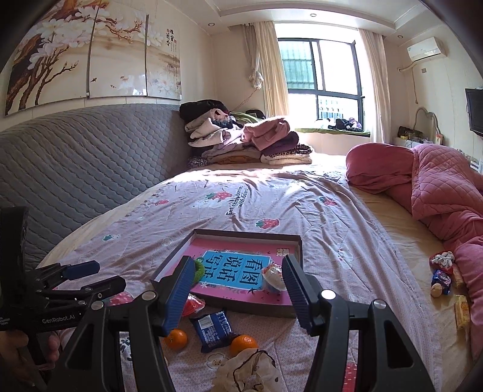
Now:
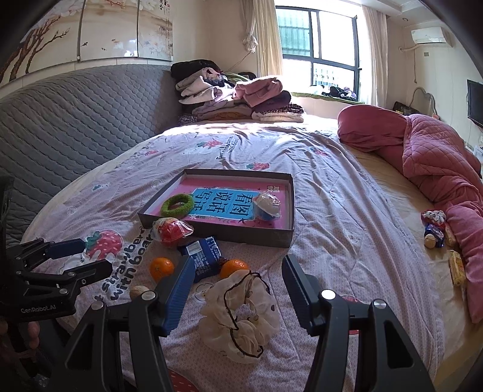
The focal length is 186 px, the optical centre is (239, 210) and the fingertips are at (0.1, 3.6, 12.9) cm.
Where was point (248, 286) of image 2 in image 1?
[255, 362]
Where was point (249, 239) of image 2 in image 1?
[258, 312]
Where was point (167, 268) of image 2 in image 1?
[180, 339]
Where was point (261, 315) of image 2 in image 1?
[266, 386]
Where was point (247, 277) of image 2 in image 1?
[254, 355]
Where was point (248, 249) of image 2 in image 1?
[257, 321]
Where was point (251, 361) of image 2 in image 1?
out of view
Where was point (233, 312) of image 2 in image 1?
[241, 383]
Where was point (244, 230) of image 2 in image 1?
[253, 305]
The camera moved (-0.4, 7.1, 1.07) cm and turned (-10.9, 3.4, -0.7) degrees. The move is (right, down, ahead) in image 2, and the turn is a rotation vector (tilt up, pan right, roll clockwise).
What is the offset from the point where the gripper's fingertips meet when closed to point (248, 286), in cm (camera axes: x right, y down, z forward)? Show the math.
Same point in image 1: (255, 362)
Lens distortion: too large to triangulate
Depth by eye ≈ 20.7 cm
Right of the camera ≈ 1.0 cm
Down from the camera ≈ 8.9 cm
Offset = (right, down, depth) - fingertips = (1.0, 8.9, 20.7) - (0.1, 3.6, 12.9) = (0.9, 5.3, 7.8) cm
Would the fingertips close on that exact spot? no
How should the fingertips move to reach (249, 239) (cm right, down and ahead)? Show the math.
Same point in image 1: (258, 312)
Lens distortion: too large to triangulate
Depth by eye ≈ 30.4 cm
Right of the camera = (x - centre x) × depth / focal length = (249 - 239) × 30.4 / 186 = 1.6 cm
Down from the camera = (y - centre y) × depth / focal length = (239 - 210) × 30.4 / 186 = 4.7 cm
Offset = (right, down, depth) - fingertips = (1.6, 4.7, 30.4) - (0.1, 3.6, 12.9) = (1.5, 1.1, 17.5) cm
Would the fingertips close on that exact spot? no
